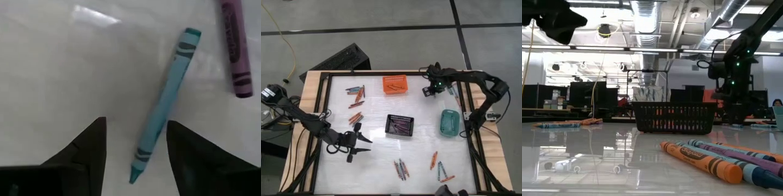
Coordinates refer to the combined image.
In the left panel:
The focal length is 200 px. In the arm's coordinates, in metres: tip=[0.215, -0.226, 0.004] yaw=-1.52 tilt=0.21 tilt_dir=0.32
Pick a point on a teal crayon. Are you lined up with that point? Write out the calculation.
Teal crayon: at (165, 112)
Where the gripper would land: (137, 126)
Offset right in the image ≈ 0.015 m
Offset up in the image ≈ 0.009 m
Image right, in the arm's axes = (cos(yaw), sin(yaw)) = (cos(-1.52), sin(-1.52)) = (0.051, -0.999)
Image up, in the arm's axes = (-sin(yaw), cos(yaw)) = (0.999, 0.051)
Move = offset right × image right + offset up × image up = 0.015 × (0.051, -0.999) + 0.009 × (0.999, 0.051) = (0.010, -0.015) m
New position = tip + move = (0.215, -0.226) + (0.010, -0.015) = (0.225, -0.241) m
Length of the move = √(0.010² + (-0.015)²) = 0.018 m
Lined up (within 0.02 m)? 0.018 < 0.02, so yes
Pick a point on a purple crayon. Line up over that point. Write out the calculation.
Purple crayon: at (235, 42)
Where the gripper would land: (137, 126)
Offset right in the image ≈ 0.047 m
Offset up in the image ≈ 0.046 m
Image right, in the arm's axes = (cos(yaw), sin(yaw)) = (cos(-1.52), sin(-1.52)) = (0.051, -0.999)
Image up, in the arm's axes = (-sin(yaw), cos(yaw)) = (0.999, 0.051)
Move = offset right × image right + offset up × image up = 0.047 × (0.051, -0.999) + 0.046 × (0.999, 0.051) = (0.048, -0.045) m
New position = tip + move = (0.215, -0.226) + (0.048, -0.045) = (0.263, -0.271) m
Length of the move = √(0.048² + (-0.045)²) = 0.066 m
Already lined up (within 0.02 m)? 0.066 ≥ 0.02, so no
